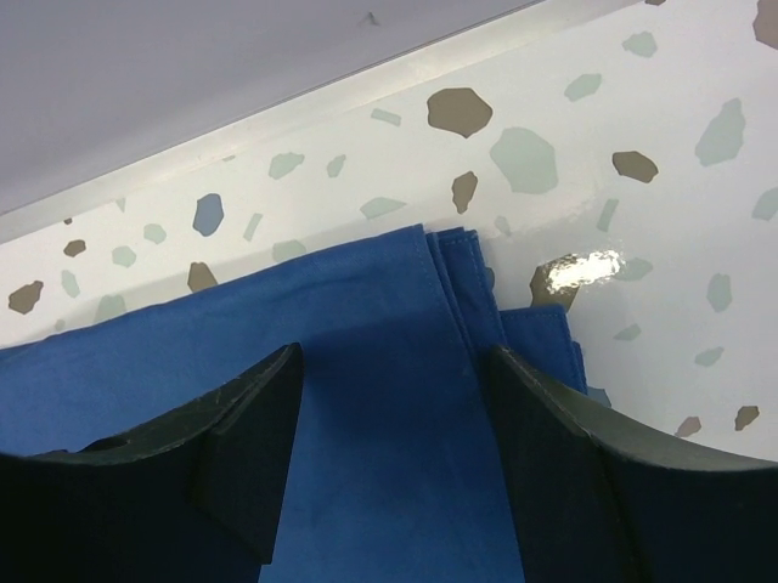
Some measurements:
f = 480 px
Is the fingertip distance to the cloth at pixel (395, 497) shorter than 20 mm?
No.
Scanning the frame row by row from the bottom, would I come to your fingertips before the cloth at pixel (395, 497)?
No.
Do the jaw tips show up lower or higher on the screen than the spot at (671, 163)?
Lower.
